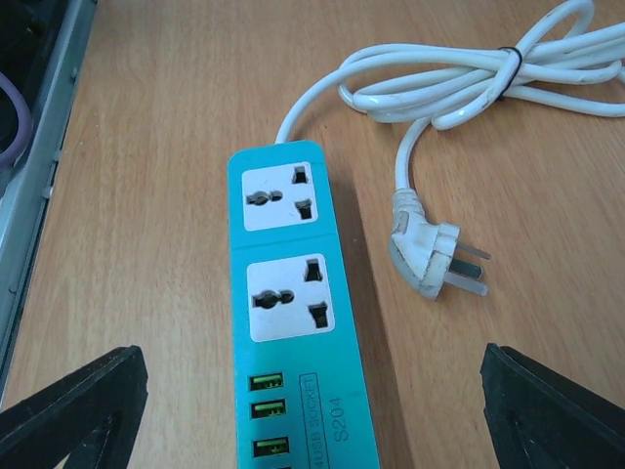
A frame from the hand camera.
When you look at this picture and think about how far things are from the camera, which would you say is nearer, the strip at pixel x=294, y=323 or the metal rail at pixel x=39, y=147? the strip
Tell me how far it is between the metal rail at pixel x=39, y=147 and point x=523, y=303. Answer in inches. Say it as you would aloud. twelve inches
What is the distance between the camera and point x=212, y=155 (inches)? Say it as you would aloud. nine inches
How far is the strip at pixel x=294, y=323 to point x=212, y=155 (inches)? Say it as you would aloud. five inches
How much deeper does point x=523, y=303 sit in the image than point x=509, y=354 (inches)? Say it as you would aloud. four inches
What's the straight distance from point x=509, y=354 over to point x=544, y=50 (inches)? Say it as you would aloud. eight inches
depth of point x=473, y=39
Answer in inches. Say it as you would aloud. ten inches
Of point x=383, y=326 and point x=544, y=50, which is a longer way from the camera? point x=544, y=50
